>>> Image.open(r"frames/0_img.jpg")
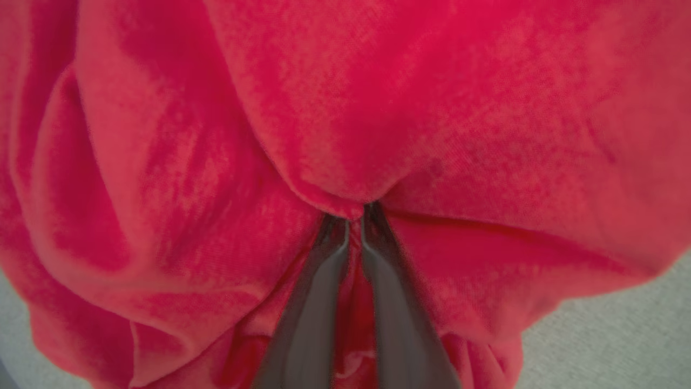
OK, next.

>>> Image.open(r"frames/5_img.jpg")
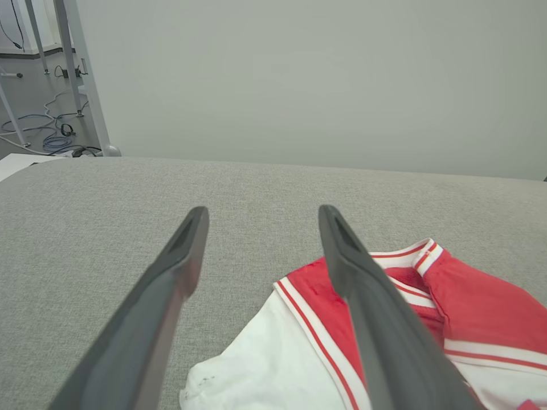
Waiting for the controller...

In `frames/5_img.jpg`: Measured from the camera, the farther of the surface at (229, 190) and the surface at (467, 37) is the surface at (467, 37).
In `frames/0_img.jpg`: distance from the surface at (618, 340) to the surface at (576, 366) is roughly 0.7 inches
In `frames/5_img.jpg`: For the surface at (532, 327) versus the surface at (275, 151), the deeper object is the surface at (275, 151).
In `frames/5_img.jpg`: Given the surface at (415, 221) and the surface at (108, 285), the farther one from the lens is the surface at (415, 221).
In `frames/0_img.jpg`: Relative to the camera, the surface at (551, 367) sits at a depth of 3.8 inches.
